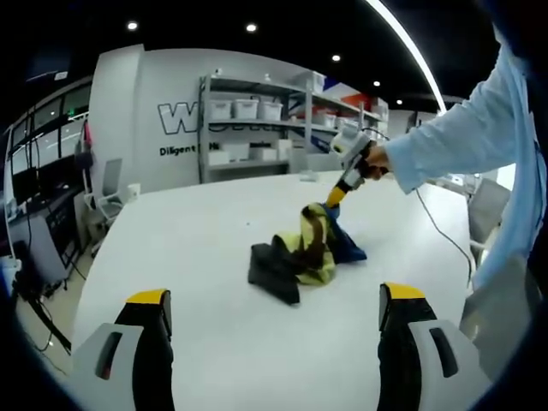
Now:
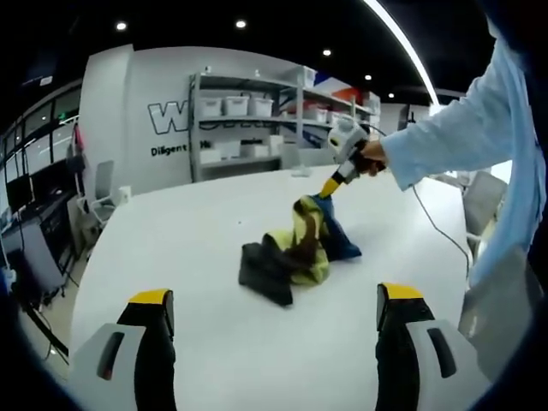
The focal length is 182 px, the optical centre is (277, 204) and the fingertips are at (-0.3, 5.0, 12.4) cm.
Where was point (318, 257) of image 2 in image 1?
[325, 259]
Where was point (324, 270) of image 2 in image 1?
[331, 271]
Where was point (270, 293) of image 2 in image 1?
[278, 292]
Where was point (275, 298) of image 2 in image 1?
[283, 297]
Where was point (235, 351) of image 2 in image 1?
[241, 347]
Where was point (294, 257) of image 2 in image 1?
[302, 259]
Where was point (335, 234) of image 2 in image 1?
[341, 238]
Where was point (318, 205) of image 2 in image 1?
[326, 211]
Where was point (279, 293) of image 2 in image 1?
[287, 292]
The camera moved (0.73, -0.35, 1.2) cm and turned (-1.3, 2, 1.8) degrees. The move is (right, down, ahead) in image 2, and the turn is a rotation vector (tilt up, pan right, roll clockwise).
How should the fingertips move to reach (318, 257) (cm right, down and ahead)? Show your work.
In image 1: (325, 259)
Lens distortion: small
Corrected for the turn = (325, 259) rotated by (1.3, -2, -1.8) degrees = (320, 253)
Disparity in y = 253 - 257 = -4 px, too small to triangulate
Estimated depth: about 31.6 cm
Right of the camera: about 7.6 cm
Down from the camera: about 9.6 cm
Offset = (right, down, depth) - fingertips = (7.6, 9.6, 31.6) - (-0.3, 5.0, 12.4) = (7.9, 4.6, 19.2) cm
Would closing now pinch that exact spot? no
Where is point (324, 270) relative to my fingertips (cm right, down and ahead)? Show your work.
In image 1: (331, 271)
Lens distortion: small
Corrected for the turn = (331, 271) rotated by (1.3, -2, -1.8) degrees = (326, 264)
Disparity in y = 264 - 270 = -6 px, too small to triangulate
Estimated depth: about 31.0 cm
Right of the camera: about 8.7 cm
Down from the camera: about 11.9 cm
Offset = (right, down, depth) - fingertips = (8.7, 11.9, 31.0) - (-0.3, 5.0, 12.4) = (9.0, 6.9, 18.6) cm
Would closing now pinch that exact spot? no
